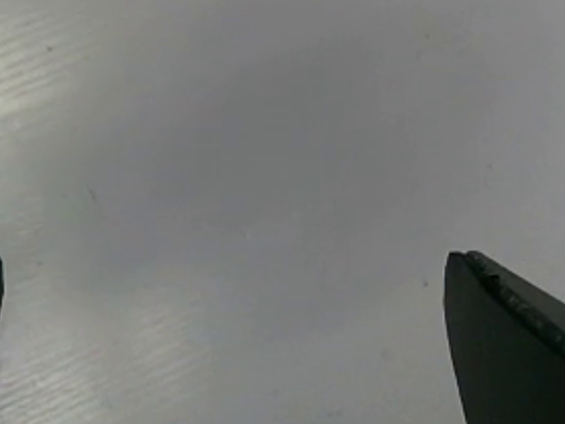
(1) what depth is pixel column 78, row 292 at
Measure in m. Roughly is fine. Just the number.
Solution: 0.35
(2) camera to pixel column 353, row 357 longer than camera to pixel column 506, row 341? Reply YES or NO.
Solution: YES.
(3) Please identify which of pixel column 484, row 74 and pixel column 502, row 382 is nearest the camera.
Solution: pixel column 502, row 382
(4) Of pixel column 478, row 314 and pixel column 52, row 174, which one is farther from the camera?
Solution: pixel column 52, row 174
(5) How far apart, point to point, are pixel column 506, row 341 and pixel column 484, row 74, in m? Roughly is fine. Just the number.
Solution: 0.28
